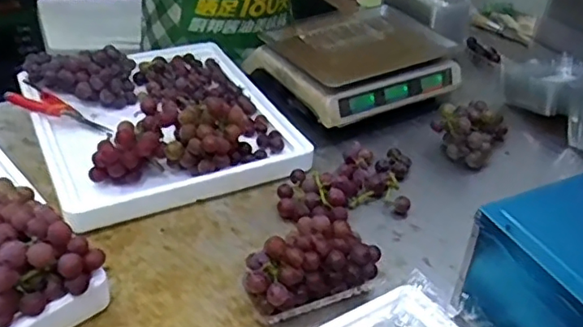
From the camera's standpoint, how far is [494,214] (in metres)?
0.652

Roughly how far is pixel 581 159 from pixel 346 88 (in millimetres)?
446

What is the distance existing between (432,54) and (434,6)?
0.189 meters

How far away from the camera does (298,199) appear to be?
2.951 ft

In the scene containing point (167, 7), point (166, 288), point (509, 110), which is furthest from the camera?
point (167, 7)

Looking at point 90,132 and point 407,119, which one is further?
point 407,119

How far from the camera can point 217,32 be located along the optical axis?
4.253 ft

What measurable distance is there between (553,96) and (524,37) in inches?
15.43

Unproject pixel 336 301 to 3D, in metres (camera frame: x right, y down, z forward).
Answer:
(0.058, 0.175, 0.761)

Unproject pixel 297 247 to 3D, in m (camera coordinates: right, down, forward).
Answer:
(0.008, 0.105, 0.744)

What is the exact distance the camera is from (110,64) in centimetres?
107.7

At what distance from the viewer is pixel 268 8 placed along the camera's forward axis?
1.325 metres

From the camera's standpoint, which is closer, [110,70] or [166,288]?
[166,288]

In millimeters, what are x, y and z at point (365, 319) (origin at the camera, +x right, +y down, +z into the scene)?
(86, 180, 691)

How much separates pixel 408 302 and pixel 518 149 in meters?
0.510

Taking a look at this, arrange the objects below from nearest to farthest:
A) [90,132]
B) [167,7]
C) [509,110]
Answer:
[90,132] → [509,110] → [167,7]

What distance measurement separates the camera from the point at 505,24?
1.449 metres

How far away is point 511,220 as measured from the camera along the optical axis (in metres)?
0.637

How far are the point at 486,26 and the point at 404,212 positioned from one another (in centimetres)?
75.9

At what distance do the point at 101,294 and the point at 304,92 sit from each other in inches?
21.00

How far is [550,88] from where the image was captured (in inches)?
41.95

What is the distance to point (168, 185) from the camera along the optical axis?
0.897 metres

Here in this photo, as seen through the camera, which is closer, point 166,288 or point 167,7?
point 166,288
